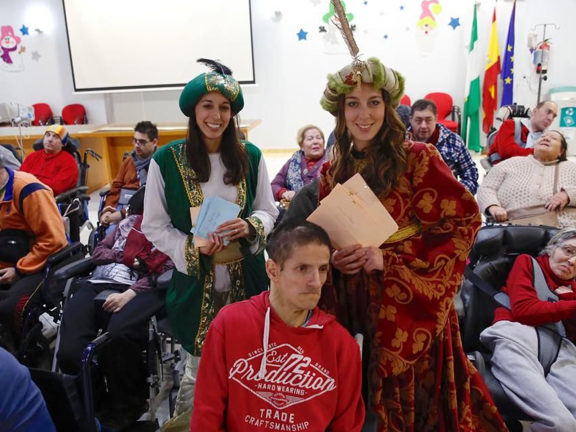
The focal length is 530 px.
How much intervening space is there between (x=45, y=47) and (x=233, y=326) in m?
8.92

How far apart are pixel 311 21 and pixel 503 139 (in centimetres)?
484

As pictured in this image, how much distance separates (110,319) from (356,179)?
1515mm

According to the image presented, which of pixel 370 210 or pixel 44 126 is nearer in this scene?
pixel 370 210

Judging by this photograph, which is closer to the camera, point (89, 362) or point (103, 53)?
point (89, 362)

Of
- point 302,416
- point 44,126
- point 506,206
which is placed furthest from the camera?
point 44,126

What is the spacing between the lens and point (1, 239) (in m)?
2.71

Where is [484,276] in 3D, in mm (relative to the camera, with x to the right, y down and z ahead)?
(898, 276, 2422)

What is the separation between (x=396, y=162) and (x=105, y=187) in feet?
20.1

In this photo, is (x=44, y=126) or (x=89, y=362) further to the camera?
(x=44, y=126)

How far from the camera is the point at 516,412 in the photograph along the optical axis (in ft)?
6.18

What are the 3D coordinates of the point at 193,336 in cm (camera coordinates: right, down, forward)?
(-35, 45, 194)

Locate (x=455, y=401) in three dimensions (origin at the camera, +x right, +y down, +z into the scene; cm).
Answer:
(52, 58, 164)

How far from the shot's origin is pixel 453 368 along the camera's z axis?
1.63 metres

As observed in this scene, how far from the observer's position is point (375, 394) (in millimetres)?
1491

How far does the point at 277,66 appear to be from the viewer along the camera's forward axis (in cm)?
829

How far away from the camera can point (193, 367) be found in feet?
6.42

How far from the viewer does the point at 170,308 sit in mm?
1956

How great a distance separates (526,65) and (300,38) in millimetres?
3358

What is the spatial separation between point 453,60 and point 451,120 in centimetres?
92

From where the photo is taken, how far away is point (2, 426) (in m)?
1.24

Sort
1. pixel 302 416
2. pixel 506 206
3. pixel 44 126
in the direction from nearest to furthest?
pixel 302 416, pixel 506 206, pixel 44 126

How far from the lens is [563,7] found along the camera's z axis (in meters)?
7.61
